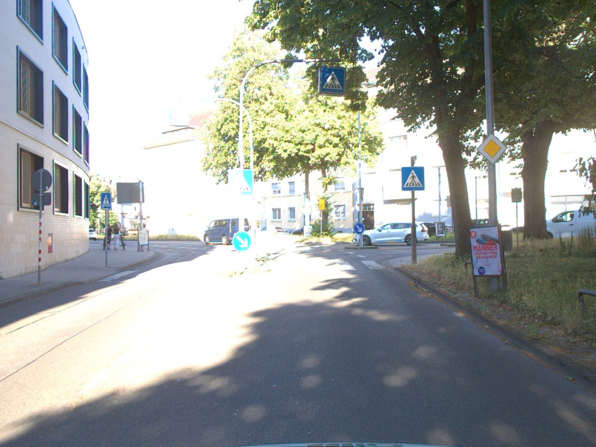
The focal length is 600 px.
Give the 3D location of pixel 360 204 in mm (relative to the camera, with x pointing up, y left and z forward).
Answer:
(1983, -6829, 65577)

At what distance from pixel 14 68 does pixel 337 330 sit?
54.4ft

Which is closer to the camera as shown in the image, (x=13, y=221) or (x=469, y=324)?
(x=469, y=324)

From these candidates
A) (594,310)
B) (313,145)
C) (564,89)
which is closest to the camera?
(594,310)

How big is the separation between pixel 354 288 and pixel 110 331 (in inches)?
255

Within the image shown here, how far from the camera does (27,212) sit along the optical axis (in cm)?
2062

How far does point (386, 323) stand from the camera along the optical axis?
29.9 feet

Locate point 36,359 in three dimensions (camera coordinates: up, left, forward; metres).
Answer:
(-1.52, 3.06, 7.21)

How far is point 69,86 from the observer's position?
2756cm

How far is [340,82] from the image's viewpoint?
1852 centimetres

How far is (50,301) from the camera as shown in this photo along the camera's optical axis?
13.5 metres

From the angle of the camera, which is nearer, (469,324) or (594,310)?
(594,310)

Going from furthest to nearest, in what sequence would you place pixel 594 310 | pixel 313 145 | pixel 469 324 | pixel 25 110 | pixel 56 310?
pixel 313 145 → pixel 25 110 → pixel 56 310 → pixel 469 324 → pixel 594 310

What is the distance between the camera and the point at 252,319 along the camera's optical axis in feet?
31.1

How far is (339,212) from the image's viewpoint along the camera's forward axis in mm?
66841

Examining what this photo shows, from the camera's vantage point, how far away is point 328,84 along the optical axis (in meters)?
18.5

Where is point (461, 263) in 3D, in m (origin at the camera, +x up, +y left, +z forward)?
(-1.01, -4.35, 15.85)

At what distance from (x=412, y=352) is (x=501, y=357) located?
3.36 feet

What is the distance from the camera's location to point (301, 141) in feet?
141

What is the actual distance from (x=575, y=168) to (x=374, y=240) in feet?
86.2

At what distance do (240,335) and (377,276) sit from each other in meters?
8.74

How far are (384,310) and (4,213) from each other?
13.1m

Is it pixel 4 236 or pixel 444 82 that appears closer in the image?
pixel 444 82
